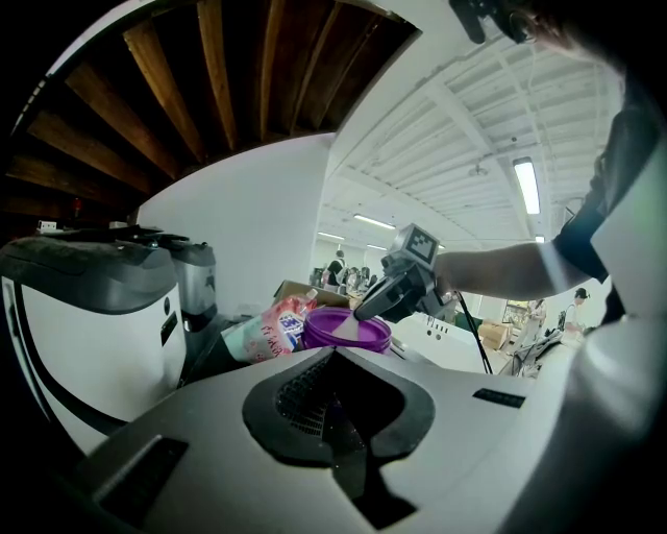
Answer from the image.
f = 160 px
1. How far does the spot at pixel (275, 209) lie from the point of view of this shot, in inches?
53.1in
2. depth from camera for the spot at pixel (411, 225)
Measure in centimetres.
25.5cm
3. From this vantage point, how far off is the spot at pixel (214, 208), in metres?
1.119m
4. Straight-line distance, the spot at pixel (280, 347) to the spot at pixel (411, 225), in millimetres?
388mm
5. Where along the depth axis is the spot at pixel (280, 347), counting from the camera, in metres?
0.351m
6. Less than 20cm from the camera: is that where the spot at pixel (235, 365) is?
no
